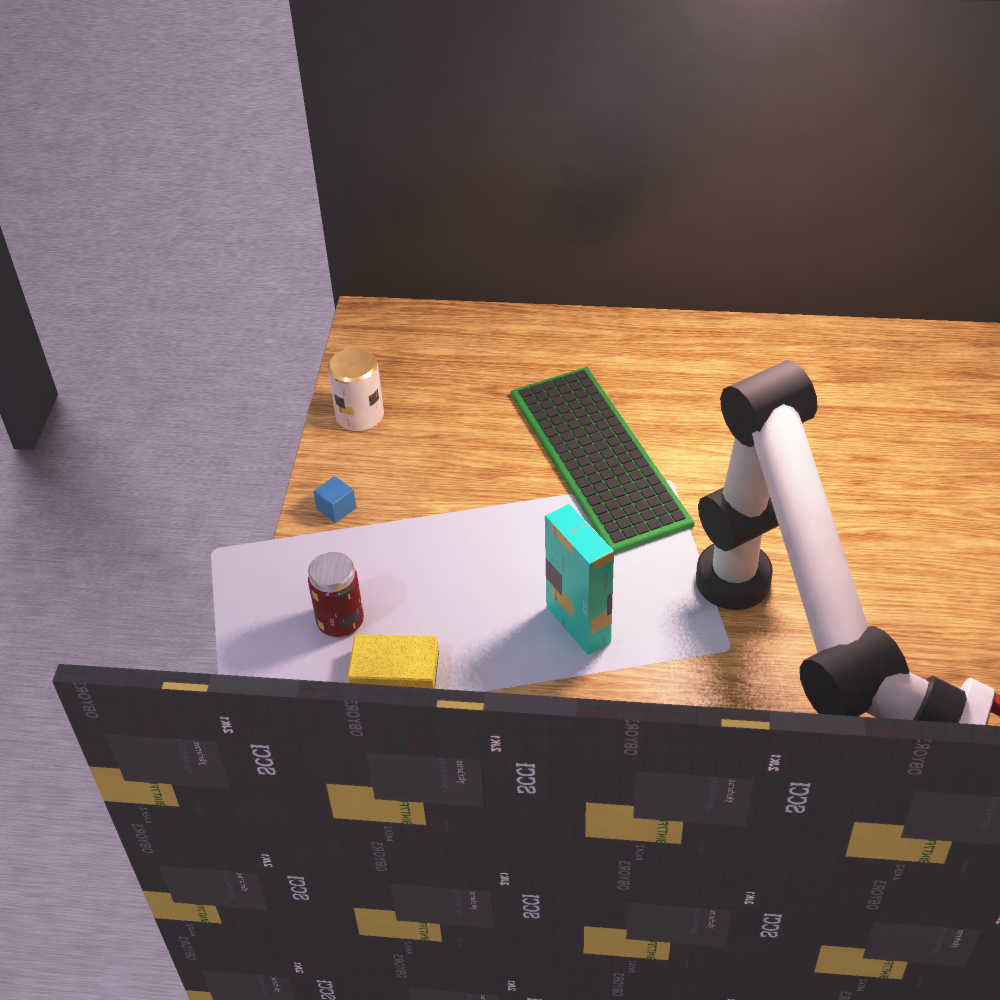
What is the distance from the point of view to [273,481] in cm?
306.0

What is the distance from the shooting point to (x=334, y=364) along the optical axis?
7.298ft

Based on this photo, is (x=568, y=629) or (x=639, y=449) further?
(x=639, y=449)

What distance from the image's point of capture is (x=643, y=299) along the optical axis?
2442 mm

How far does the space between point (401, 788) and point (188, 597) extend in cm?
148.9

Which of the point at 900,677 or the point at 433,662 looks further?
the point at 433,662

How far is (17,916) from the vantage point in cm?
242.3

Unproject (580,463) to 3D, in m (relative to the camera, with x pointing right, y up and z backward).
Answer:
(0.118, 0.053, -2.198)

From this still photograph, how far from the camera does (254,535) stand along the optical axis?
296.2 cm

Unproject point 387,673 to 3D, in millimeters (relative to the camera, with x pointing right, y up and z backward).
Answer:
(-145, -223, -1934)

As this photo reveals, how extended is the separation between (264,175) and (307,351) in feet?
2.26

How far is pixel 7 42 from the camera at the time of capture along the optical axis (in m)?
4.26

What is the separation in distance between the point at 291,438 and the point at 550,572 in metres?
1.29

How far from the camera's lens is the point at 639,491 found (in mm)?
2160

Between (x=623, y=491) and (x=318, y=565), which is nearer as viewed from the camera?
(x=318, y=565)

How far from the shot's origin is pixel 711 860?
4.920 ft

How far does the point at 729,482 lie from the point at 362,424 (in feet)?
2.08
